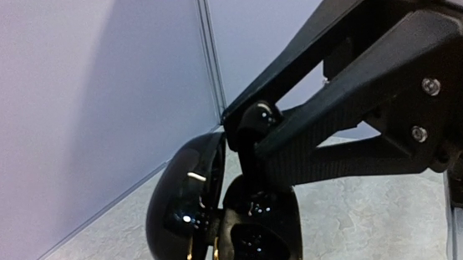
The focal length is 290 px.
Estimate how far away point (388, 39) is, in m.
0.080
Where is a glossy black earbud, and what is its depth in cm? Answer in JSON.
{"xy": [182, 210], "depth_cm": 7.2}
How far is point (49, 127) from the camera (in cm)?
50.9
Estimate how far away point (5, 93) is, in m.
0.414
